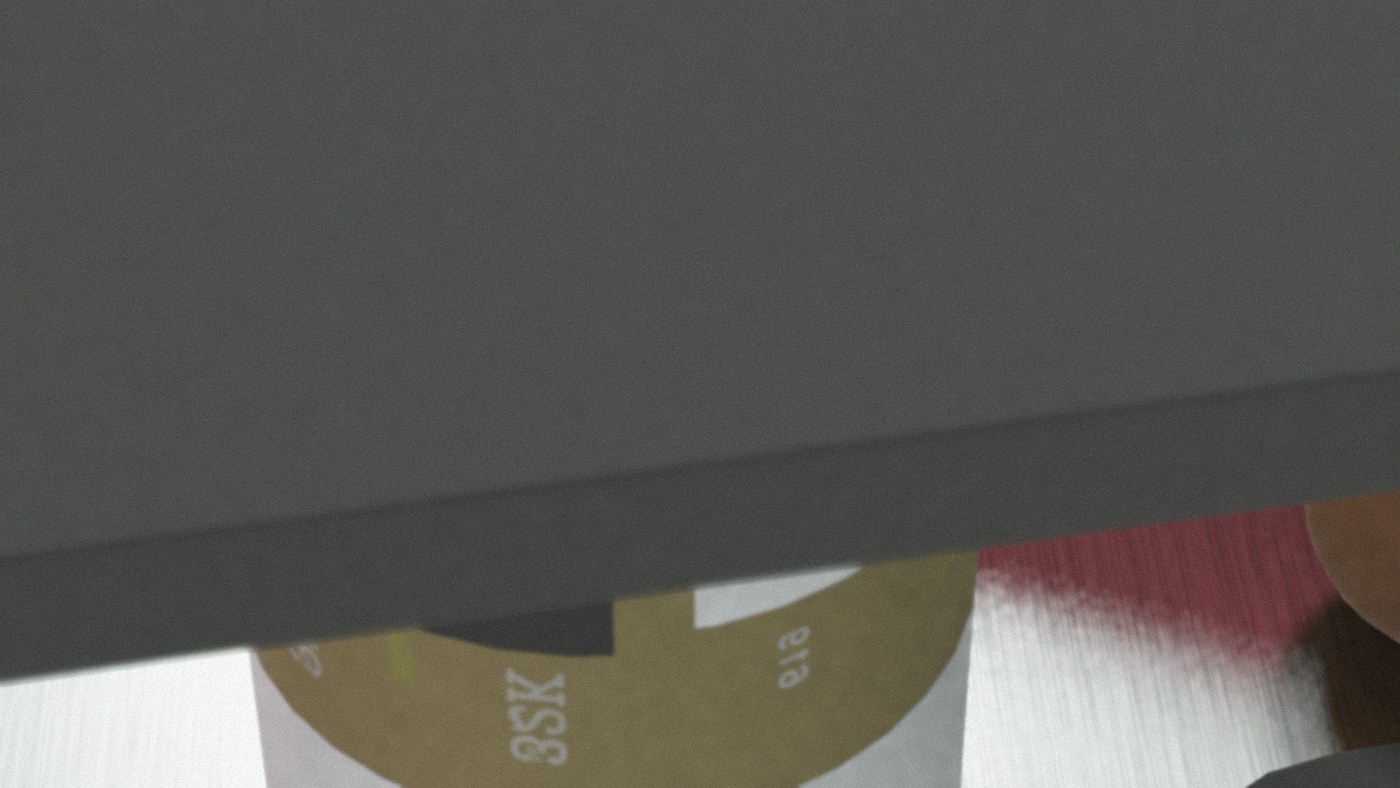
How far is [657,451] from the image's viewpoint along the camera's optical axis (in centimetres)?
20.0

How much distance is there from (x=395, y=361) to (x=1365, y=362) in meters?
0.06

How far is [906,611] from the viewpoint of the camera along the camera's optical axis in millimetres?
322

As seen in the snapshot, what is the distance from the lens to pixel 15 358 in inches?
7.33

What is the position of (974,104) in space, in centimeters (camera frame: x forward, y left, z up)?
(18.7, -1.5, 1.6)

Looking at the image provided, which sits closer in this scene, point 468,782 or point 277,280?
point 277,280

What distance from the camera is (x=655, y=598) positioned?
0.993 feet

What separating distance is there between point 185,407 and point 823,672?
0.14m

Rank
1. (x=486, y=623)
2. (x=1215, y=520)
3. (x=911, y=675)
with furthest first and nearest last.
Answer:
(x=1215, y=520), (x=911, y=675), (x=486, y=623)

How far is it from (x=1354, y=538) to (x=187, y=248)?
21.9 centimetres

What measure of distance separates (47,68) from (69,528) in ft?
0.11

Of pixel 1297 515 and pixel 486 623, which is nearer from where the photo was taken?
pixel 486 623

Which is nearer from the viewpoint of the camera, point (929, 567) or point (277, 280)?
point (277, 280)

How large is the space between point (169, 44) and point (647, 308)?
0.108ft

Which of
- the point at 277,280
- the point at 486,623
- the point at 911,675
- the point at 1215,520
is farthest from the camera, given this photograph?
the point at 1215,520

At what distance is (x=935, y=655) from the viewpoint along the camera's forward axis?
1.093ft

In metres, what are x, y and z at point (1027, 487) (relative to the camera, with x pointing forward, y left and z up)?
(0.209, -0.020, -0.006)

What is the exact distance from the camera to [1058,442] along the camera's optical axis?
0.21 metres

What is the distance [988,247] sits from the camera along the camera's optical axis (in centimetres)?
19.4

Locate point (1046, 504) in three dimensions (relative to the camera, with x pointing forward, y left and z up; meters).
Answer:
(0.210, -0.021, -0.007)

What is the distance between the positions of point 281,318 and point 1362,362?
66 mm

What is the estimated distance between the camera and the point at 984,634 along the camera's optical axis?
39.7 centimetres

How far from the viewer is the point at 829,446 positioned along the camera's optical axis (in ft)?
0.67
